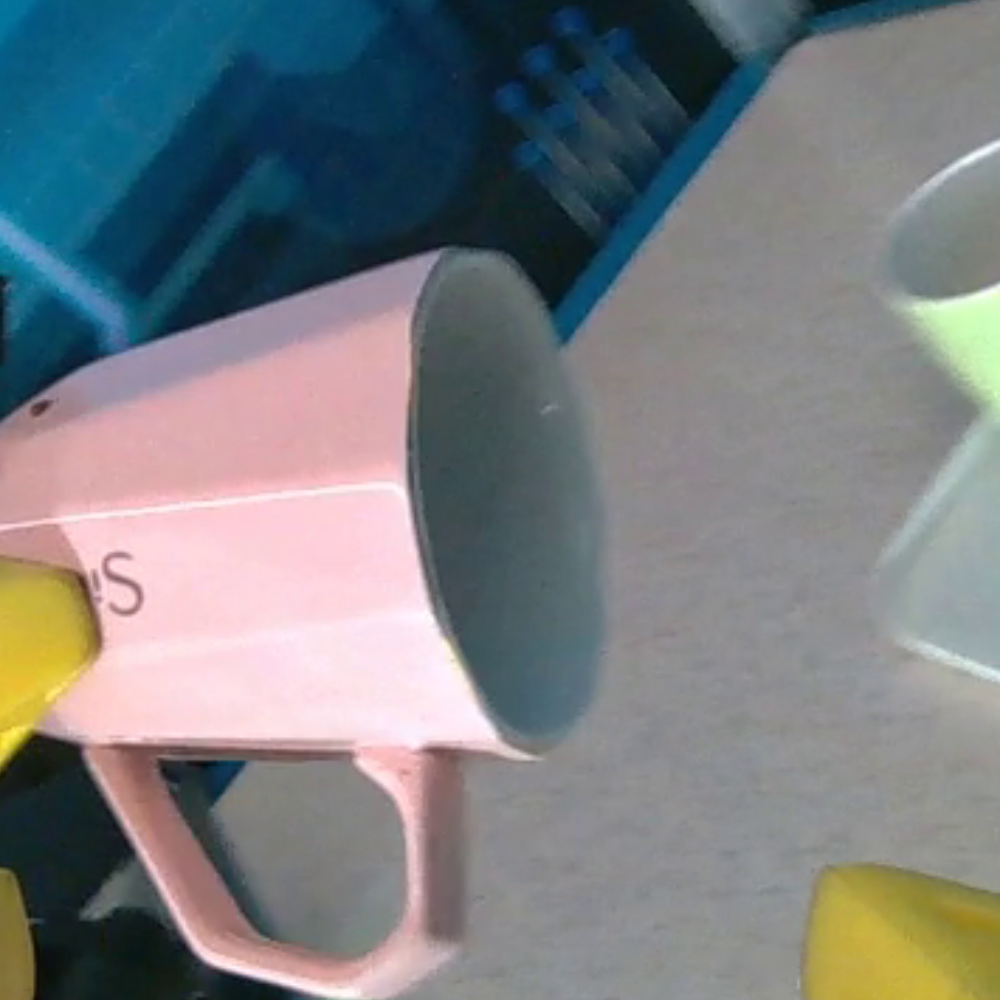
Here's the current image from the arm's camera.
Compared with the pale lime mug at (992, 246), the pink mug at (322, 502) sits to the left in the photo.
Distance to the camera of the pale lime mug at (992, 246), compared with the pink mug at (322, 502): farther.
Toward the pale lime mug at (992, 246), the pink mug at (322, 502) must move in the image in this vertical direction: up.
